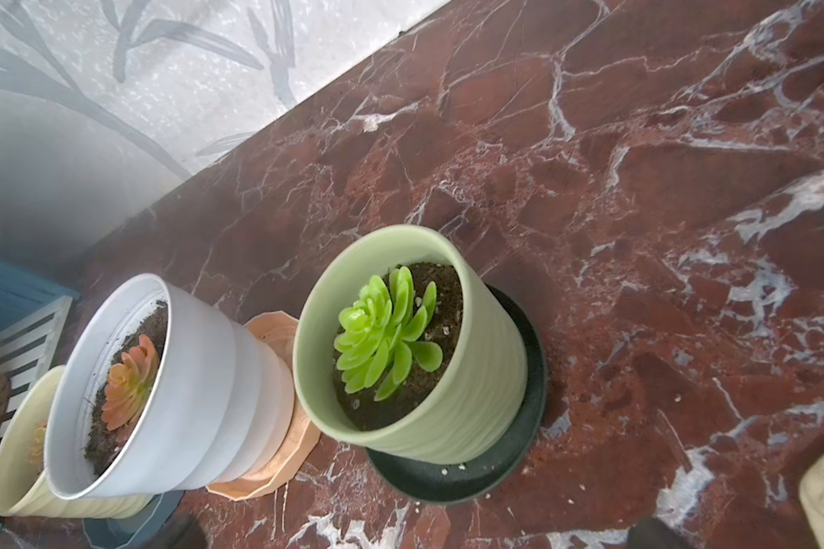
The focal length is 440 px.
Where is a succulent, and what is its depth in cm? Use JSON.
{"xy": [379, 340], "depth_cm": 21.5}
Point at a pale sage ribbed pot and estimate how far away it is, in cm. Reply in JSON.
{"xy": [470, 406], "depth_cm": 19.9}
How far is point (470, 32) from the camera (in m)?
0.416
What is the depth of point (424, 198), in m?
0.363
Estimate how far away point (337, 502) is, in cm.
29.4
